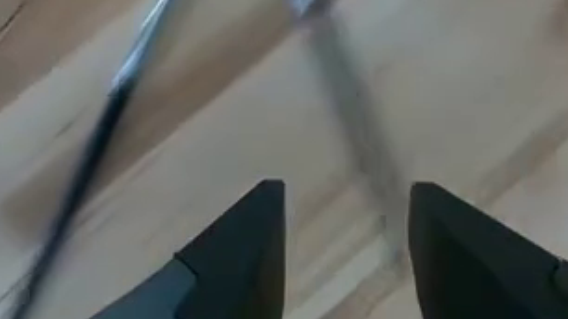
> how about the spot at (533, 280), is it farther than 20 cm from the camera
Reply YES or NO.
NO
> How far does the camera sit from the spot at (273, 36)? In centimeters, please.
21.8 cm
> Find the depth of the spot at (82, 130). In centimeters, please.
21.5 cm
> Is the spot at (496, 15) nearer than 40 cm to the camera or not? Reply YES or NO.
YES
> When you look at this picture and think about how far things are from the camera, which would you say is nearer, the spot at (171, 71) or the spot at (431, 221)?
The spot at (431, 221)
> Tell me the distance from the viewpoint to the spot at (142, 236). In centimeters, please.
22.1 cm
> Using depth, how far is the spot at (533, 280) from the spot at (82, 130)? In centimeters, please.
17.8 cm
